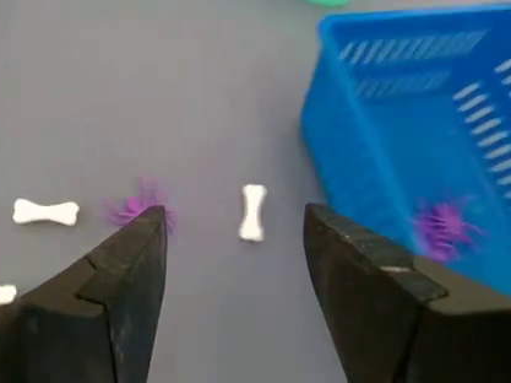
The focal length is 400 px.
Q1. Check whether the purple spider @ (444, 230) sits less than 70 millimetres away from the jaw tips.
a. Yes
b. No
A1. b

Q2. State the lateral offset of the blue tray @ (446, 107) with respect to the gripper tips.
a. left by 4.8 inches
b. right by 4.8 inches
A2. b

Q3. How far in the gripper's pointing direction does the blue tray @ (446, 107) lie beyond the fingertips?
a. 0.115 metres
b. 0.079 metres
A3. a

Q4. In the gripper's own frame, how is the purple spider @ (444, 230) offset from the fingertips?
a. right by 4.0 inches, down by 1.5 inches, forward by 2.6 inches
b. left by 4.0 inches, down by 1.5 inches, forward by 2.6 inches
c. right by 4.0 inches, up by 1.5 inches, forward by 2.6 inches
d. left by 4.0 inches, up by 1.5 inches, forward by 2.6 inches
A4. a

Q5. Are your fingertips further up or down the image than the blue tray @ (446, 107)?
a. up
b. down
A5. b

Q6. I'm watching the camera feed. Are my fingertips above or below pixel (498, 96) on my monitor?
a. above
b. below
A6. b

